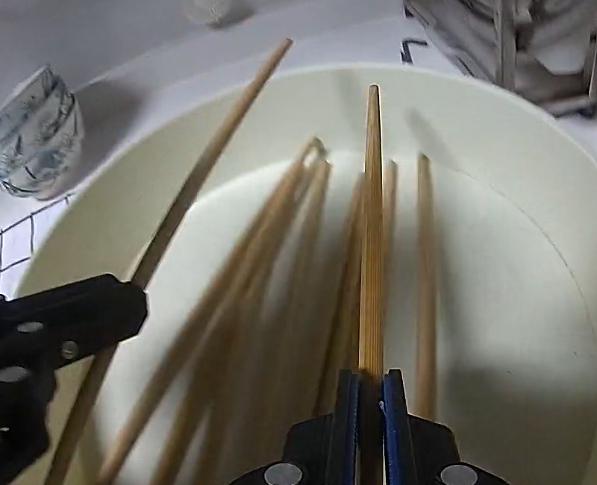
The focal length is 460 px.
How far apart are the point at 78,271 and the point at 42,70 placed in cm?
22.5

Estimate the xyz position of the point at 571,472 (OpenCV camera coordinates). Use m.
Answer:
(0.101, 0.087, 0.135)

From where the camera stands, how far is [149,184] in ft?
0.871

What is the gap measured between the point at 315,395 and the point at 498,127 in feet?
0.493

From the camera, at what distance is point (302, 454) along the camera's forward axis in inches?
3.32

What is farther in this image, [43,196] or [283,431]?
[43,196]

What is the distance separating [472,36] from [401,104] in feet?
0.450

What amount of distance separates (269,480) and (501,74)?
262 millimetres

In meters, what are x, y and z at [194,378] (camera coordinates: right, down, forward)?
(-0.052, 0.065, 0.214)

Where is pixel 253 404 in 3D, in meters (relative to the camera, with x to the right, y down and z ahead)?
(-0.022, 0.072, 0.197)

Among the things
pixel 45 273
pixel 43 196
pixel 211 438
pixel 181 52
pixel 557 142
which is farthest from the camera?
pixel 181 52

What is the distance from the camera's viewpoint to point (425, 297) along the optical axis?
20.0 cm

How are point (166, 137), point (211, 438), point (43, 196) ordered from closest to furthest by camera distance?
1. point (211, 438)
2. point (166, 137)
3. point (43, 196)

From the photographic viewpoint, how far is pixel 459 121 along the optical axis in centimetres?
21.8

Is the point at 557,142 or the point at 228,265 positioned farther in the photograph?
the point at 228,265

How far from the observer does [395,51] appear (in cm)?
38.5

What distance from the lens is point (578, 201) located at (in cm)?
16.8

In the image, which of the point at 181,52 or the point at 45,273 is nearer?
the point at 45,273

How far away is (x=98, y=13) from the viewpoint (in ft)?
1.297

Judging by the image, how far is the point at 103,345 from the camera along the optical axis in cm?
12.9

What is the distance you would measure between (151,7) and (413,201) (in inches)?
13.56

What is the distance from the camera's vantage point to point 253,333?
218 mm

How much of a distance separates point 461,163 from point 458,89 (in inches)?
1.72
